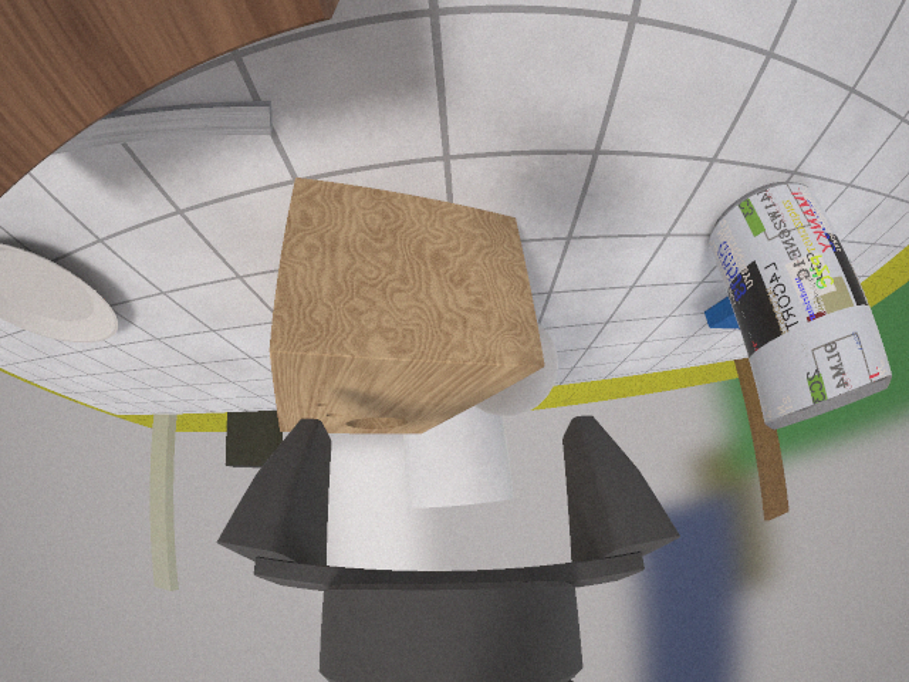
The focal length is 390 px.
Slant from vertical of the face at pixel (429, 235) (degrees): 0 deg
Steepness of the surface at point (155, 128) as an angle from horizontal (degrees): 0 deg
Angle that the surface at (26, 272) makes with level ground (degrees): 0 deg
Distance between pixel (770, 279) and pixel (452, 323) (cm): 14 cm
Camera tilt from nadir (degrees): 68 deg
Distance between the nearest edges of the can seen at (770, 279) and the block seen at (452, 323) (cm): 11 cm
